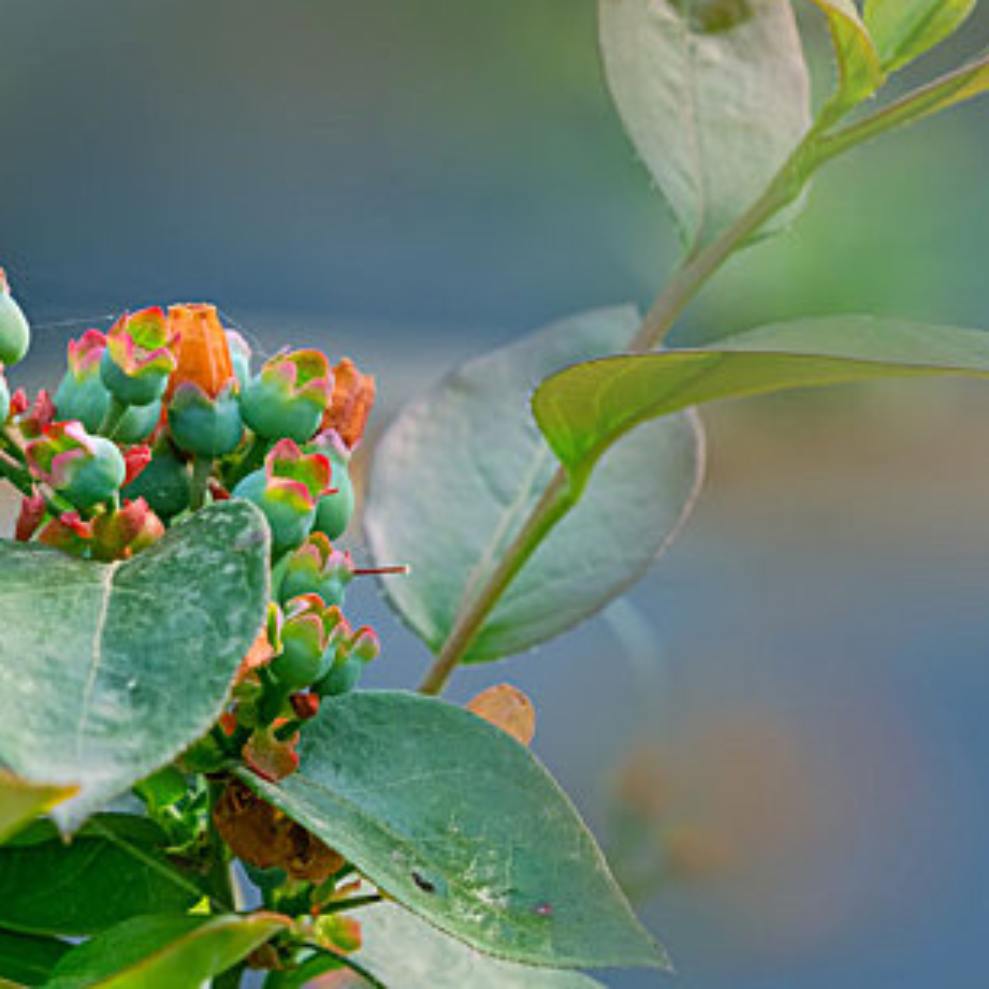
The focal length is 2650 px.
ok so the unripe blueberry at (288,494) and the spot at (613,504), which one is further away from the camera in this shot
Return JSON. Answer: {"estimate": "spot at (613,504)"}
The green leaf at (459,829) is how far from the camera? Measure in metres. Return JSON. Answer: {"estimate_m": 0.184}
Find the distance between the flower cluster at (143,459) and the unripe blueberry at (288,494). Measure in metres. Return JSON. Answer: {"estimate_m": 0.012}
